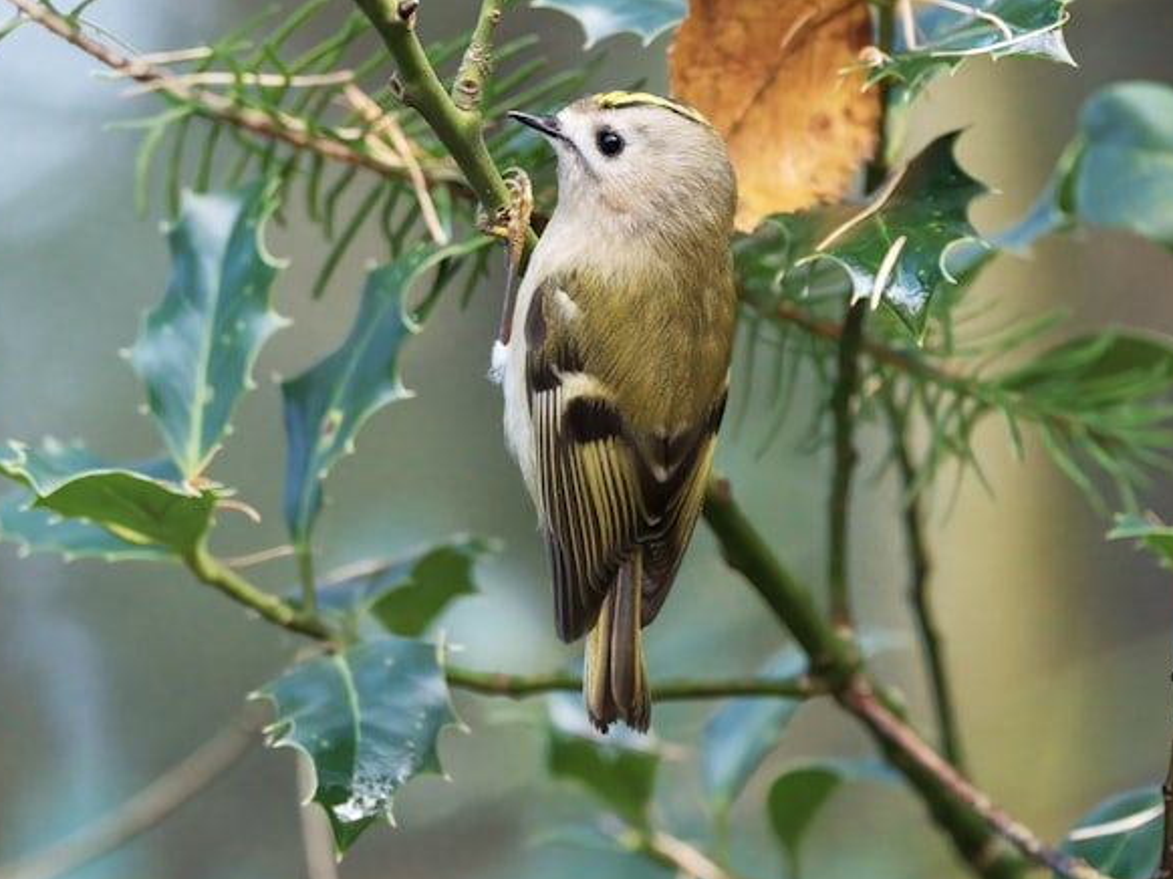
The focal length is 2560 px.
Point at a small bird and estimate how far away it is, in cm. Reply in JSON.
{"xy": [625, 371], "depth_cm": 37.6}
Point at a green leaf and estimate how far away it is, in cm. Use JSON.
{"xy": [75, 492], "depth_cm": 29.9}
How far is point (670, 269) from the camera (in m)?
0.375
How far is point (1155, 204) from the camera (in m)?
0.325
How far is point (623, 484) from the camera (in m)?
0.373
